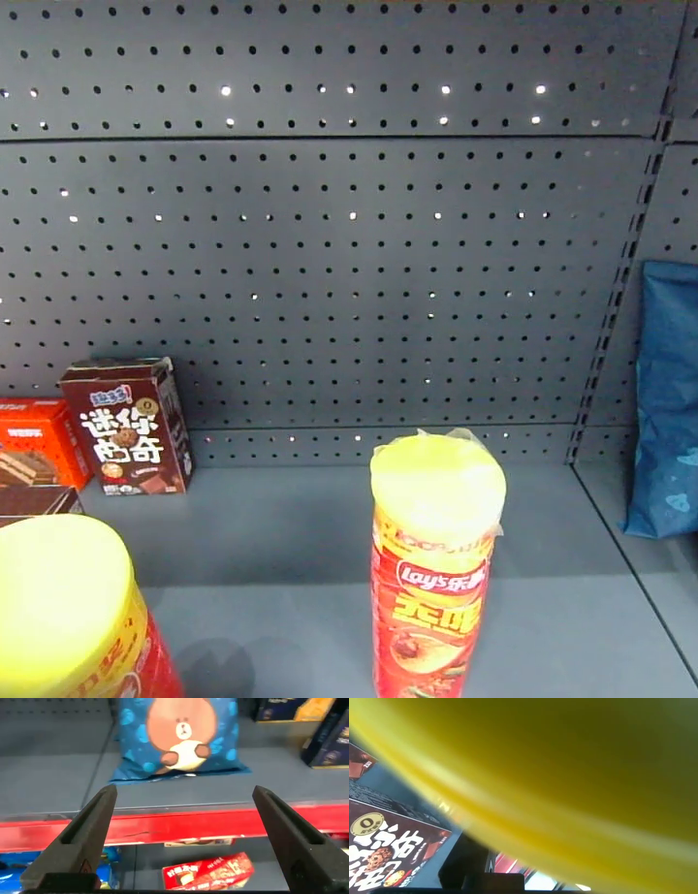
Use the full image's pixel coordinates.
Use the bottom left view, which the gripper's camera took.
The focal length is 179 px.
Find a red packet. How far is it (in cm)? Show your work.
Pixel: (210, 870)
Endpoints: (165, 884), (253, 867)
Size in pixels = √((253 - 165)² + (884 - 867)²) = 90 px
Actual size ≈ 25.9 cm
Distance = focal length × actual size / size in pixels = 179 × 25.9 / 90 = 51.5 cm
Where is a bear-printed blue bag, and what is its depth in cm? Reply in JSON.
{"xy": [180, 735], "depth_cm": 23.1}
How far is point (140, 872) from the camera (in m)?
0.61
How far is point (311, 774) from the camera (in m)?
0.29
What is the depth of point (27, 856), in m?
0.50
